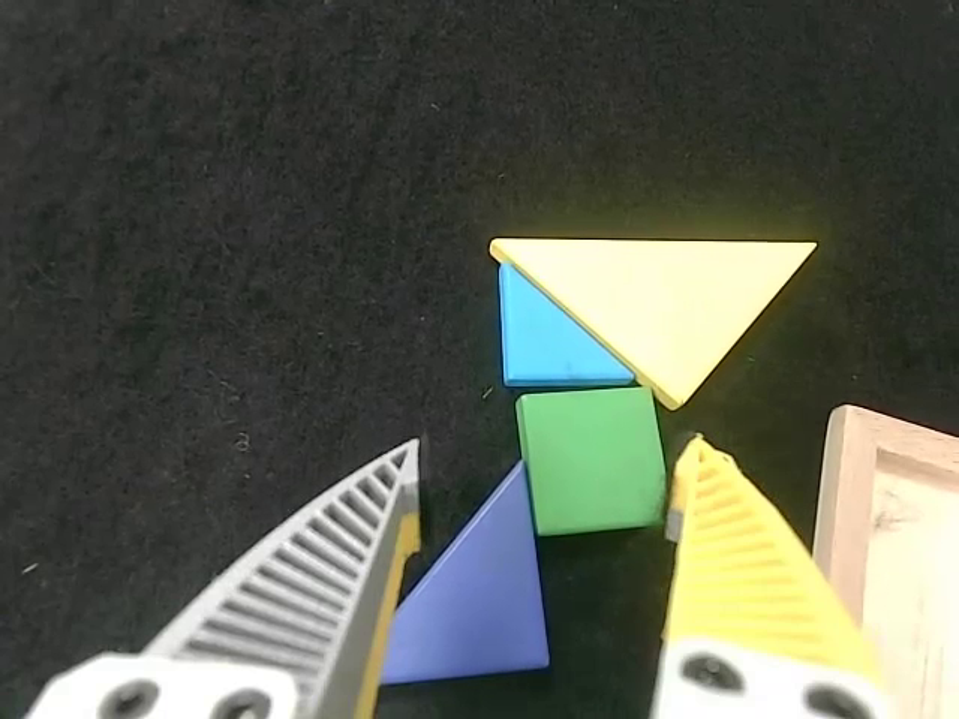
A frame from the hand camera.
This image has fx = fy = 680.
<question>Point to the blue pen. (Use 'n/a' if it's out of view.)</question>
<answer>n/a</answer>
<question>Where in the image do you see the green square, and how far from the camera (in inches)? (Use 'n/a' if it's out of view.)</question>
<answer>(589, 457), 6.8 in</answer>
